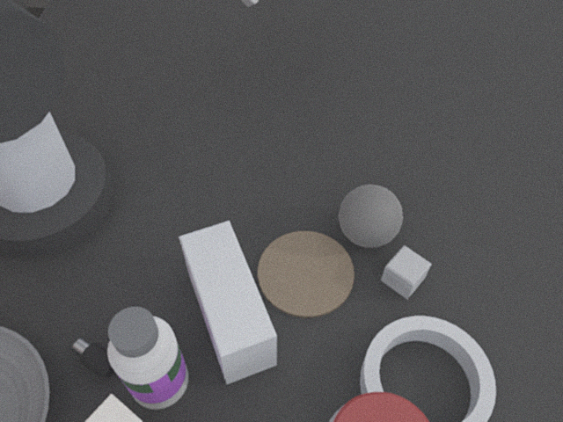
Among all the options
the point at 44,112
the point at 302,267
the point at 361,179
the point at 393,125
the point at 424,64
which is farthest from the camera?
the point at 424,64

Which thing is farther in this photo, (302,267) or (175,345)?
(302,267)

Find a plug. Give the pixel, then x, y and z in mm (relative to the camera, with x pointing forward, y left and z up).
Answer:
[93,357], at (429, 146, -114)

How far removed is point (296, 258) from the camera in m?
0.499

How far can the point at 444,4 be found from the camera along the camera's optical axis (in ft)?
2.382

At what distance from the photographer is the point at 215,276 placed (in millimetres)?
422

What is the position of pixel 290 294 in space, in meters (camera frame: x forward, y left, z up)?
(0.479, -0.008, -0.072)

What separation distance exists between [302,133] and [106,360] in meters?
0.303

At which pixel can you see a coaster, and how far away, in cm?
[305,274], 49.0 cm

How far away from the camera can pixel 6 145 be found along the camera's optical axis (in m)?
0.422

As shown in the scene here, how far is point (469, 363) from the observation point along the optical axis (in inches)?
17.08

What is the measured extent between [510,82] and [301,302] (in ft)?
1.240

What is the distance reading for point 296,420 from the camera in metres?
0.422

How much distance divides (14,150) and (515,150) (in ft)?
1.571

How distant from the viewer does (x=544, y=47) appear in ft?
2.228

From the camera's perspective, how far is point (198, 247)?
436 millimetres

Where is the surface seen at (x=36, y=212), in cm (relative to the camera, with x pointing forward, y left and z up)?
(48.8, 21.7, -0.1)

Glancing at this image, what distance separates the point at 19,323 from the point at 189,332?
0.472 feet

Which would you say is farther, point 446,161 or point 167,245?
point 446,161
